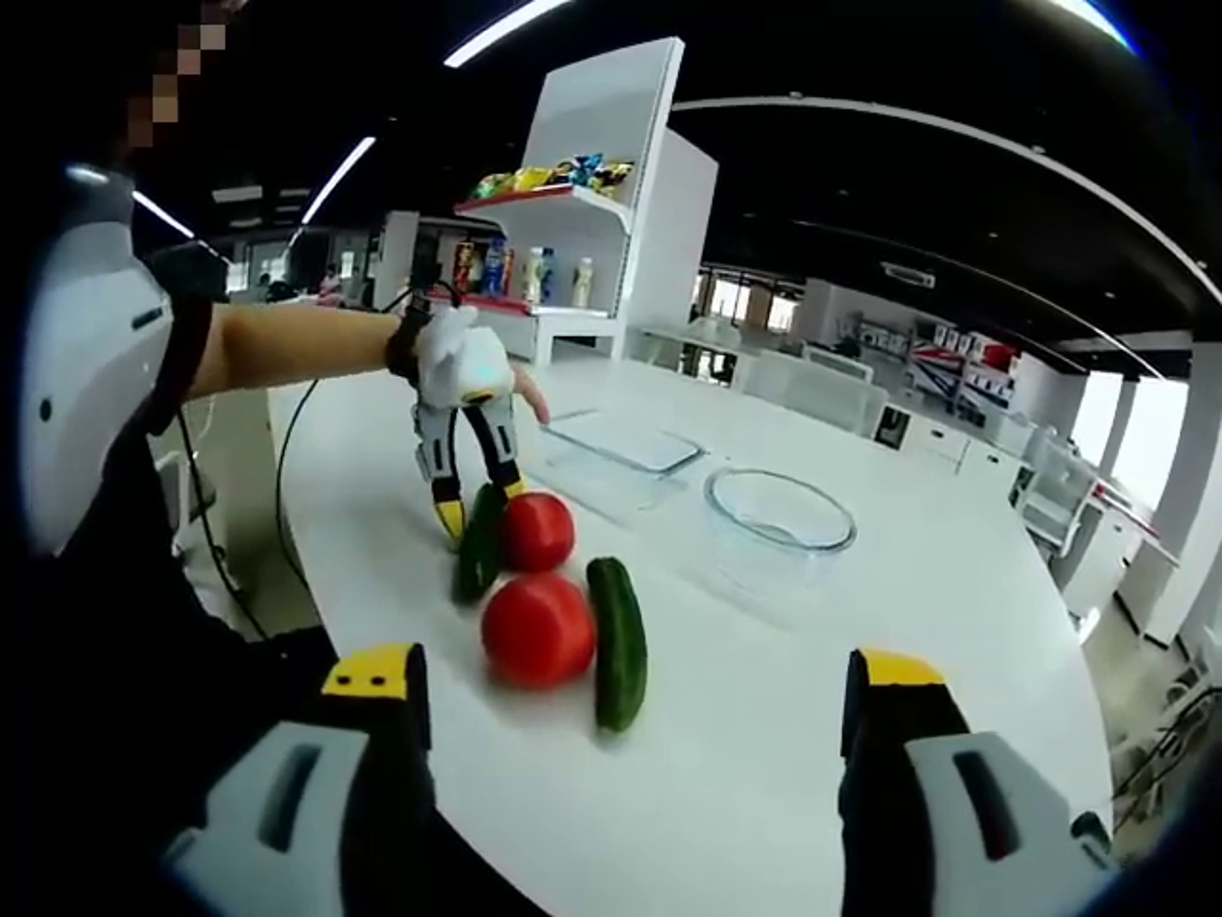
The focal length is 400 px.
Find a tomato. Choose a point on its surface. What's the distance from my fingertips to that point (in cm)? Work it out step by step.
Where the fingertips would meet: pixel (668, 623), depth ≈ 12.8 cm
Tomato: pixel (539, 530), depth ≈ 32.8 cm
Forward = object depth - fingertip depth = 32.8 - 12.8 = 20.0 cm
Right of the fingertips ≈ -9.1 cm
Down from the fingertips ≈ 0.4 cm
Straight-line distance = sqrt(forward^2 + right^2 + down^2) = sqrt(20.0^2 + (-9.1)^2 + 0.4^2) = 22.0 cm
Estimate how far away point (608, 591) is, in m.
0.29
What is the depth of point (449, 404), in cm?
30.5
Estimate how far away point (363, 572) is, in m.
0.28
